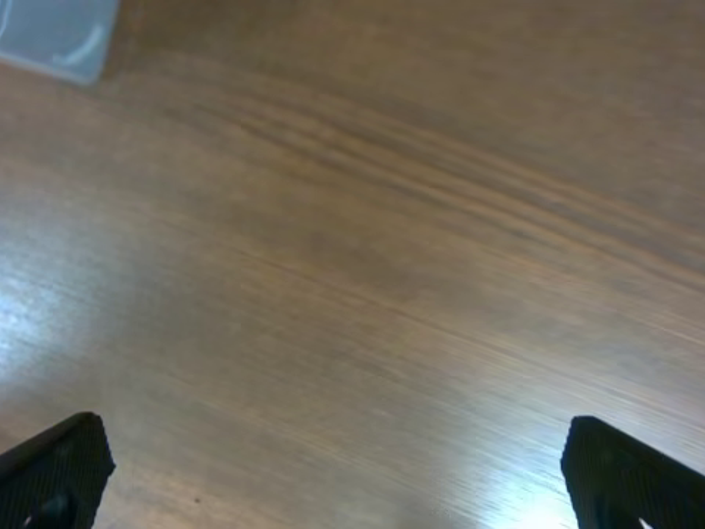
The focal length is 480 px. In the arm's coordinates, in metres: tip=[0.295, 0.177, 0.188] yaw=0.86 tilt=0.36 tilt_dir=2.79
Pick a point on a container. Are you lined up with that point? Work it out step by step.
Container: pixel (46, 36)
Spot straight below the gripper: (374, 292)
Error right in the image ≈ -0.168 m
Error up in the image ≈ 0.137 m
Image right, in the arm's axes = (cos(yaw), sin(yaw)) = (cos(0.86), sin(0.86)) = (0.652, 0.758)
Image up, in the arm's axes = (-sin(yaw), cos(yaw)) = (-0.758, 0.652)
Move = error right · image right + error up · image up = -0.168 · (0.652, 0.758) + 0.137 · (-0.758, 0.652) = (-0.213, -0.038) m
Goal = tip + move = (0.295, 0.177) + (-0.213, -0.038) = (0.082, 0.139) m
Distance to move = √((-0.213)² + (-0.038)²) = 0.216 m
Lined up (within 0.02 m)? 0.216 ≥ 0.02, so no
